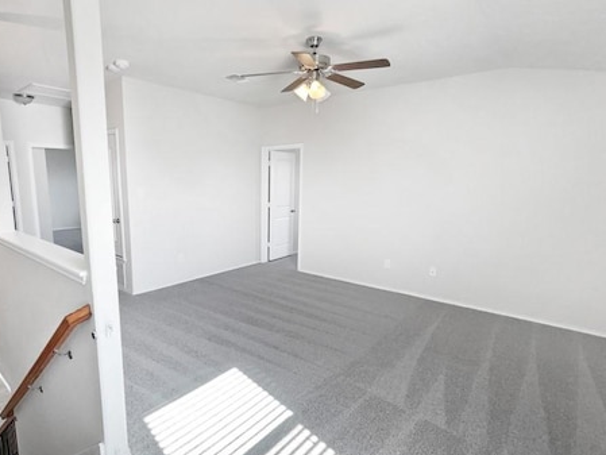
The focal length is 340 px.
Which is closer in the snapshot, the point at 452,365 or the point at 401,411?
the point at 401,411

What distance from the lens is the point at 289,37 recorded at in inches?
115

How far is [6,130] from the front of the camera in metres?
4.49

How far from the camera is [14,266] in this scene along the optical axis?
7.85ft

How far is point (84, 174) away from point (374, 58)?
3.06 meters

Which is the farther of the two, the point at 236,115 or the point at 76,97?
the point at 236,115

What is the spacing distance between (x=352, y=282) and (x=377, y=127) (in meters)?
2.21

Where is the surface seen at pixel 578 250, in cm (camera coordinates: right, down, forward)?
(269, 24, 378)

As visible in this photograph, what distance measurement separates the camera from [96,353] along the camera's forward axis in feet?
5.26

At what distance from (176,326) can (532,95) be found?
435 cm

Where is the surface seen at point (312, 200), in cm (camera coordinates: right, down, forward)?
(10, -41, 542)

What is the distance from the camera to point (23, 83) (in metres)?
3.94

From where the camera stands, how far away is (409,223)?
4.68 m

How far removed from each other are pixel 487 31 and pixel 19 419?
5.07 metres

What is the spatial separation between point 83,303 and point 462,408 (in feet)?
8.26

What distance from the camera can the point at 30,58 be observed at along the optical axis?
10.6ft

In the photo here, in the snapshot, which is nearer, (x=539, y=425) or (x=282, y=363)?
(x=539, y=425)

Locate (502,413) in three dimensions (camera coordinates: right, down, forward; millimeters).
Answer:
(1304, 1250, 2436)

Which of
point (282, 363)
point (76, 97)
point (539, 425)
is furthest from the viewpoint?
point (282, 363)

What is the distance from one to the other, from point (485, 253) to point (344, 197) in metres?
1.89

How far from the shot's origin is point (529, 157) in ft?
12.8

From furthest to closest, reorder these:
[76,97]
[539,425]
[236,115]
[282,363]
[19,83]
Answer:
[236,115] > [19,83] > [282,363] > [539,425] > [76,97]

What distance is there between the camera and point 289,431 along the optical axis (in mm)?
2097
